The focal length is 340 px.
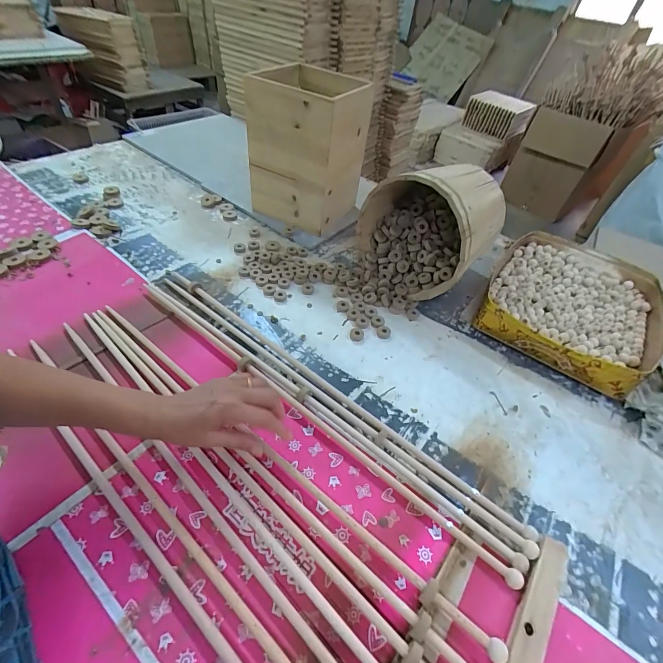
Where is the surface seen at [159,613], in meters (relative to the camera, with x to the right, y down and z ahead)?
(-0.168, 0.275, 0.328)

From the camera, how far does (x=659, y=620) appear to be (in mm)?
363

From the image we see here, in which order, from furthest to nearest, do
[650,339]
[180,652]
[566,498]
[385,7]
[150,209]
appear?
[385,7], [150,209], [650,339], [566,498], [180,652]

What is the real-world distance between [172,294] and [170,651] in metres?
0.504

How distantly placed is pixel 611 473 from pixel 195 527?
554mm

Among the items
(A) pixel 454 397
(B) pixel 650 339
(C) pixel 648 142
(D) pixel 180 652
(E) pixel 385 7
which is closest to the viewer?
(D) pixel 180 652

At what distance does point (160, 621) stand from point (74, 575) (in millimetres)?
102

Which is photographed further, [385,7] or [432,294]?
[385,7]

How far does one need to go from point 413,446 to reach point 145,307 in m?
0.508

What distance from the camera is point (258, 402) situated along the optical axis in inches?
15.63

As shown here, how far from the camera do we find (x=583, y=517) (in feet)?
1.405

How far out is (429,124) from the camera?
6.965 feet

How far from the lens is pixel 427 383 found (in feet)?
1.814

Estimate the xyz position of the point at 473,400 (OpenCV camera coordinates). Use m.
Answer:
(0.227, 0.110, 0.539)

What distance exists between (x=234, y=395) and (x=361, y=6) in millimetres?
1388

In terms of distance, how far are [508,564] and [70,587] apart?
0.461 metres

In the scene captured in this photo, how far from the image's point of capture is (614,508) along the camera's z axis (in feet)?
1.436

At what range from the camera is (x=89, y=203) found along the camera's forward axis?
31.71 inches

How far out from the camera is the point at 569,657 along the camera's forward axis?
13.32 inches

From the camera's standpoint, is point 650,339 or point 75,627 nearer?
point 75,627

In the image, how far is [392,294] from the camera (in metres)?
0.673

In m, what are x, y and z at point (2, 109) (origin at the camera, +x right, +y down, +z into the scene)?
(-1.818, -1.228, 1.859)

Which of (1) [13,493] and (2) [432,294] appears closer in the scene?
(1) [13,493]
